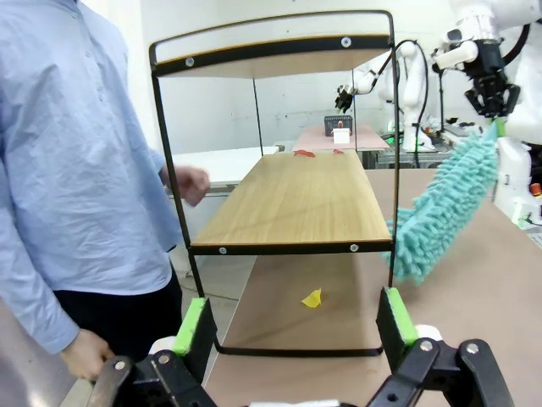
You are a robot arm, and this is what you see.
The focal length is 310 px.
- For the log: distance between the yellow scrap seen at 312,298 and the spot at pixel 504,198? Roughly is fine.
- 78cm
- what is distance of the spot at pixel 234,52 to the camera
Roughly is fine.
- 22cm
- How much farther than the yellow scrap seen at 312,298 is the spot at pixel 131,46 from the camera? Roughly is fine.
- 117cm
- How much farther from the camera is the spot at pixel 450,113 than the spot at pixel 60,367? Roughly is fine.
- 200cm
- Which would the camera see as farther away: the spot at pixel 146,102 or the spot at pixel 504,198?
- the spot at pixel 146,102
